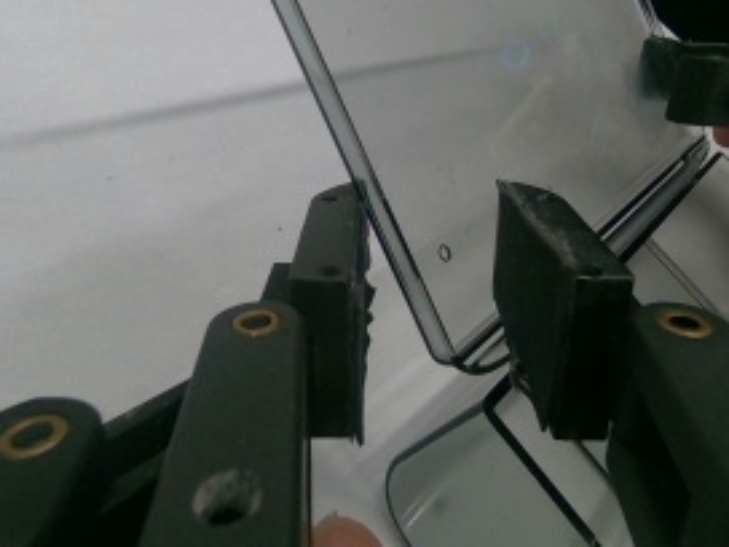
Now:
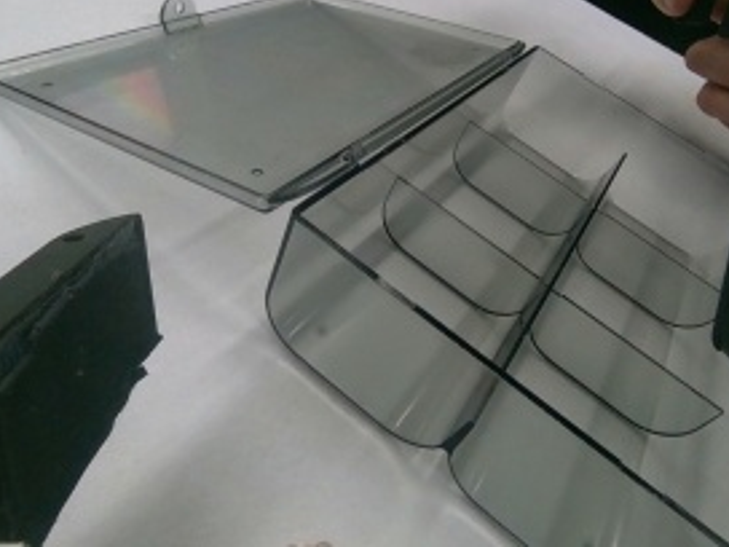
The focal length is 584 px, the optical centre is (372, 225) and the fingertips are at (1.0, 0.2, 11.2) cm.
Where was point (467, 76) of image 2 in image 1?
[654, 187]
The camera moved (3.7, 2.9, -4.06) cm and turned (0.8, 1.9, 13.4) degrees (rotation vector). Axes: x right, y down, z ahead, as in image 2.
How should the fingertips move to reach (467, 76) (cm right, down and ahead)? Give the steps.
Match in image 1: (654, 187)
Lens distortion: small
Corrected for the turn = (654, 187) rotated by (-0.8, -1.9, -13.4) degrees = (615, 135)
Parallax in x = 615 - 467 = 148 px
Pixels from centre = 615 - 372 = 243 px
Depth = (focal length * move right - pixels from centre * move ahead) / parallax = (584 * 3.7 - 243 * (-4.06)) / 148 = (2160.8 - (-986.58)) / 148 = 3147.38 / 148 = 21.3 cm
Right of the camera = (x - centre x) * depth / focal length = (467 - 372) * 21.3 / 584 = 3.5 cm
Down from the camera = (y - centre y) * depth / focal length = (76 - 225) * 21.3 / 584 = -5.4 cm
Offset = (right, down, depth) - fingertips = (3.5, -5.4, 21.3) - (1.0, 0.2, 11.2) = (2.5, -5.6, 10.1) cm
Would closing now pinch that exact spot? no
